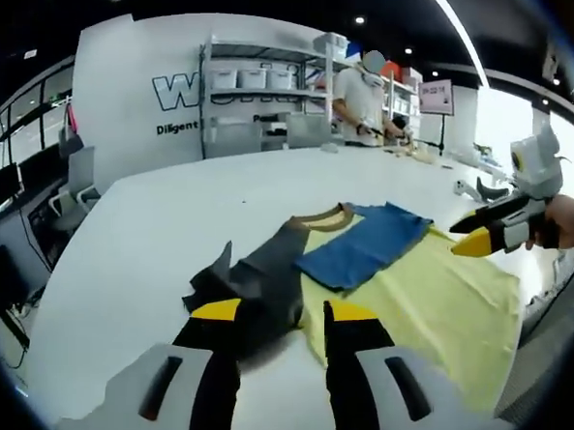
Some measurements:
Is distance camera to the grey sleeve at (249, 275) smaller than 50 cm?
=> yep
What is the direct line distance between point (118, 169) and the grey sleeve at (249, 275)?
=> 259 cm
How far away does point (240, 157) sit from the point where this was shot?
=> 94 cm
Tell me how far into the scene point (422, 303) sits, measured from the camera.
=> 20 cm
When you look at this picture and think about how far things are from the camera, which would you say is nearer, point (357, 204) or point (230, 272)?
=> point (230, 272)
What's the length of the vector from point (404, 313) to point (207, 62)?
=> 219 cm
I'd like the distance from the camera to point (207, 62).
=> 144 cm
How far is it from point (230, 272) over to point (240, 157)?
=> 78 cm
